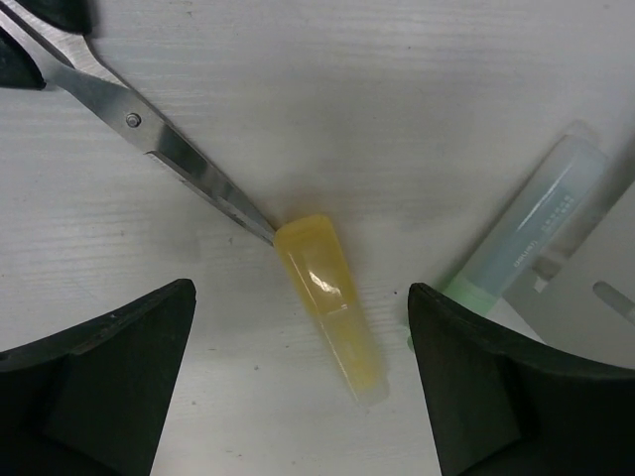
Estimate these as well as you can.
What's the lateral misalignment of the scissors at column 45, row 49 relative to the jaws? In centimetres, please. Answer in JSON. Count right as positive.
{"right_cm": -7.3}

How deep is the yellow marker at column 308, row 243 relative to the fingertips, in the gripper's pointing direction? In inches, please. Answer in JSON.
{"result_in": 0.4}

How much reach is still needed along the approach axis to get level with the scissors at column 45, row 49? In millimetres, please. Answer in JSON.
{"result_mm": 33}

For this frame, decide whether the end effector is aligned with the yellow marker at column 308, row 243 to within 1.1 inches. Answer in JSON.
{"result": true}

